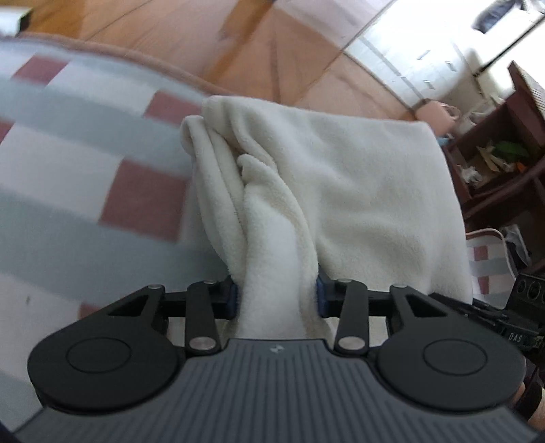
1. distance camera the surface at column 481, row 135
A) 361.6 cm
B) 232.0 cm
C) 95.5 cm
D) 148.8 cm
C) 95.5 cm
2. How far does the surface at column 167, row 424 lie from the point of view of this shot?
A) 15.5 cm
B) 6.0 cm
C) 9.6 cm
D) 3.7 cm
D) 3.7 cm
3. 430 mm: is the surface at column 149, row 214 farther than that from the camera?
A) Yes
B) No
B) No
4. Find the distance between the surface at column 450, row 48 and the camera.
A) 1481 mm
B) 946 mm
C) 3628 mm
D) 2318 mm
B) 946 mm
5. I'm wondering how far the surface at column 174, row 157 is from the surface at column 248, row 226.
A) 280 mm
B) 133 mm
B) 133 mm
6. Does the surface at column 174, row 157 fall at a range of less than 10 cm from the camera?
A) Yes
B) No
B) No
